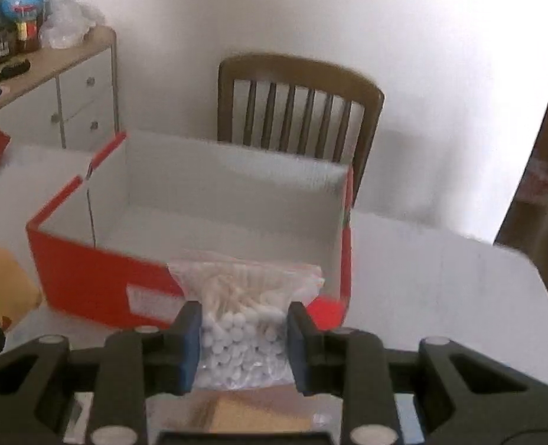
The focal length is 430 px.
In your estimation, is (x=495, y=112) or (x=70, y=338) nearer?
(x=70, y=338)

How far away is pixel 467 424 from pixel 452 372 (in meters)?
0.02

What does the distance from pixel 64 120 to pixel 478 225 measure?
4.164ft

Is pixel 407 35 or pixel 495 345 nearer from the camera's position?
pixel 495 345

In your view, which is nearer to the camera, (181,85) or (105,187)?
(105,187)

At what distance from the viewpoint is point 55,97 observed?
93.4cm

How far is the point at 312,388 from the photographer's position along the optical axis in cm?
10.1

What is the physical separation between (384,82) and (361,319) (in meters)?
0.86

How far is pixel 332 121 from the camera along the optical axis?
3.889ft

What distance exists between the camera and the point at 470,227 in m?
1.34

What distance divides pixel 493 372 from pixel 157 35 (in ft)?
4.15

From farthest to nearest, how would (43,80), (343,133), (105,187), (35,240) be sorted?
(343,133) → (43,80) → (105,187) → (35,240)

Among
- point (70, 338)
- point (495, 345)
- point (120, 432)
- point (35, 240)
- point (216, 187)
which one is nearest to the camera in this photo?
point (120, 432)

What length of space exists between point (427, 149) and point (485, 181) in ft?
0.73

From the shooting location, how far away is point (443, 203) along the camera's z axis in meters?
1.31

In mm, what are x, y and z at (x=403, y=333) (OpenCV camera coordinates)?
(136, 116, 439)

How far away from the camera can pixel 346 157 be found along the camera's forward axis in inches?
47.35

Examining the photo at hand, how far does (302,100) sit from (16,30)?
0.84 meters

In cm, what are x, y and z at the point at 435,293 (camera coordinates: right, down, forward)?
(19.1, 8.4, 49.1)

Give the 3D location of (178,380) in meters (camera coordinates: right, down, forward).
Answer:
(-0.021, 0.036, 0.094)

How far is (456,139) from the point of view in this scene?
1.18 metres

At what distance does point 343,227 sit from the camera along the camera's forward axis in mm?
404

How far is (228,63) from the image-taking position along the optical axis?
43.83 inches
